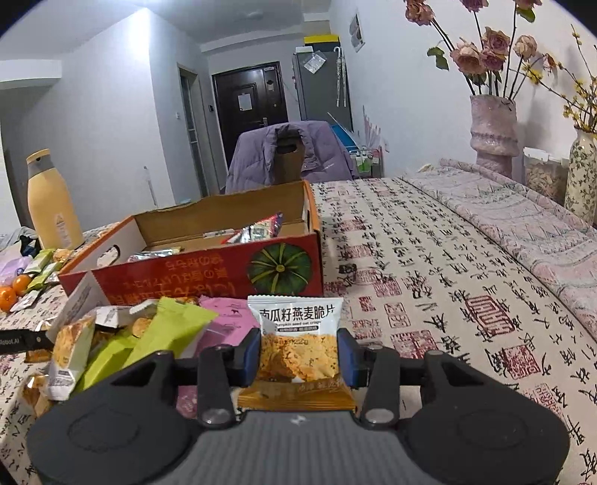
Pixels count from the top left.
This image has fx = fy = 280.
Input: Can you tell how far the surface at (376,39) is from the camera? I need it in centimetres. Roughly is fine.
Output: 130
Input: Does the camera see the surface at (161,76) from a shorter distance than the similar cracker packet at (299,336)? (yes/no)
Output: no
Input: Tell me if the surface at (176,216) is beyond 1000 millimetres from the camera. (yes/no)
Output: no
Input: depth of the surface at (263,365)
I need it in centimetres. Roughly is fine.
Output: 12
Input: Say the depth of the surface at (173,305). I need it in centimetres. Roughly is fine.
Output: 19
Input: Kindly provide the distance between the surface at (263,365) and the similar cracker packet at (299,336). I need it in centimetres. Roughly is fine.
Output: 2
